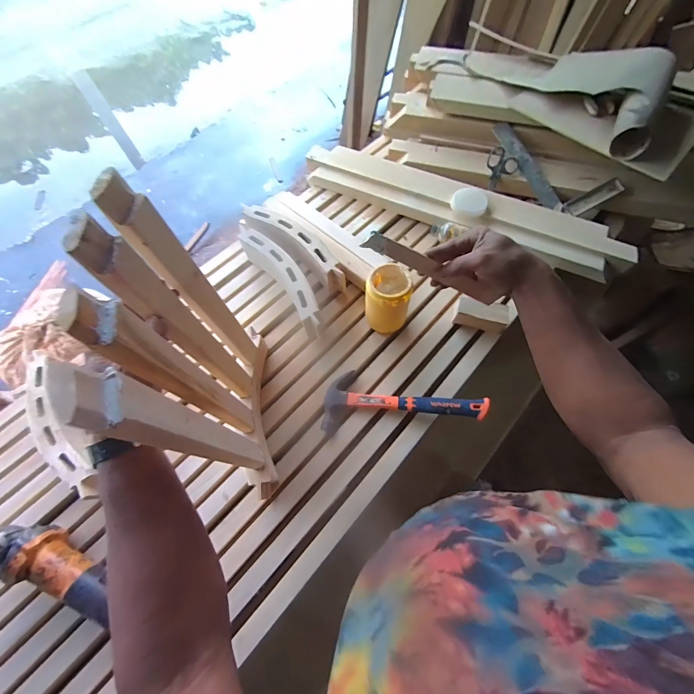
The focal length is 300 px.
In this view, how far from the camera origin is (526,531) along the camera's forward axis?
26.4 centimetres

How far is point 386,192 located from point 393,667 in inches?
35.98

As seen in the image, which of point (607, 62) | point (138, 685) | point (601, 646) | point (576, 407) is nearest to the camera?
point (601, 646)

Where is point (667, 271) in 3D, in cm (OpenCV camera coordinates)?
(132.4, -31.2, 122.6)

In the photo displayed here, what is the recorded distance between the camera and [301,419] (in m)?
0.639

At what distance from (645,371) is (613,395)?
189.5 centimetres

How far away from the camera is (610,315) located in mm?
1550

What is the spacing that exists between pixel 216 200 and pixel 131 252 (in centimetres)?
246.0

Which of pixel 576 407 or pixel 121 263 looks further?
pixel 576 407

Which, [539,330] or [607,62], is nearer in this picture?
[539,330]

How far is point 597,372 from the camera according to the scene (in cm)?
35.7

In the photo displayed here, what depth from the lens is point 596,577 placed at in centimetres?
19.8

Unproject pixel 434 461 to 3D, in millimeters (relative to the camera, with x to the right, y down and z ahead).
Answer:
(200, 261, 676)

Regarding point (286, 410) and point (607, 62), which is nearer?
point (286, 410)

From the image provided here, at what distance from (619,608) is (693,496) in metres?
0.156

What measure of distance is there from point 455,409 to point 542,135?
81.0cm

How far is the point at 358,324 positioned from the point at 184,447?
0.484 metres

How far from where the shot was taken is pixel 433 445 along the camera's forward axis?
26.88 inches

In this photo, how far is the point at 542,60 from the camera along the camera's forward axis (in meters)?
0.872

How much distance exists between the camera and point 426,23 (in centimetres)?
134.1

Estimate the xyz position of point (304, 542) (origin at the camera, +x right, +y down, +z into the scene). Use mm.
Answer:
(-76, 350, 532)

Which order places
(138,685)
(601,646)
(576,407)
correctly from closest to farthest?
(601,646) → (138,685) → (576,407)

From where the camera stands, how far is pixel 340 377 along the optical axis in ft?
2.110
